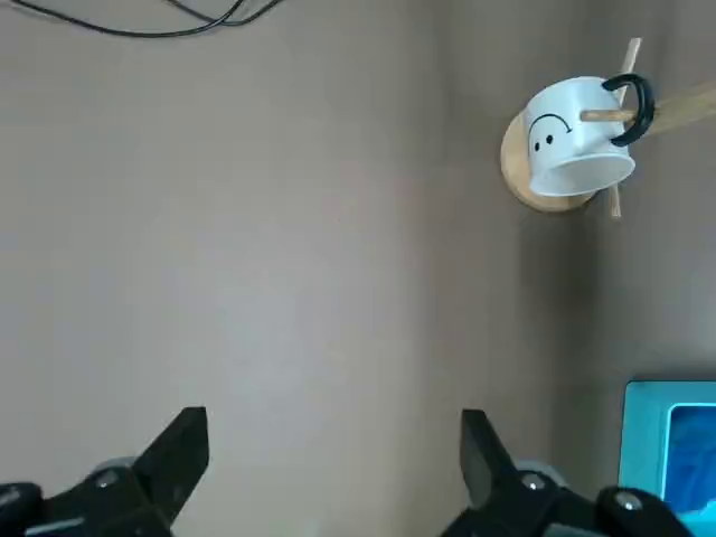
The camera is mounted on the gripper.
Input: How big a vertical shift, in the gripper's own frame, aims the gripper at the white mug?
A) down by 12.6 cm
B) up by 12.6 cm
Output: B
Input: In a straight line, how far is the black handle from the fingertips?
A) 10.7 cm
B) 20.1 cm
C) 5.7 cm
D) 37.8 cm
Output: D
Input: Estimate how far the white mug sits to the left or right of the gripper tips.
A) right by 20.0 cm
B) left by 20.0 cm
Output: A
Input: How much distance separates the camera from the white mug?
A) 38.8 cm
B) 85.1 cm
Output: A
